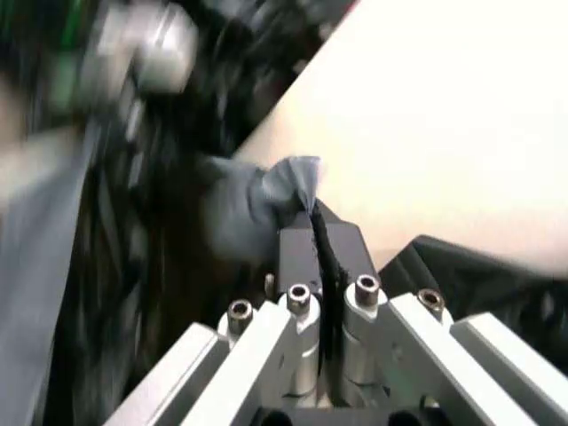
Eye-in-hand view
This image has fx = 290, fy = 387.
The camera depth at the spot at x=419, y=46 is 56 cm.
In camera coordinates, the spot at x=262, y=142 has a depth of 75 cm.
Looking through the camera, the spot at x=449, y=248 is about 40 cm away.
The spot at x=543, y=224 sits 39 cm from the camera.
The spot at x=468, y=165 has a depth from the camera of 46 cm.
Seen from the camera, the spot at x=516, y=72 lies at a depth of 45 cm.
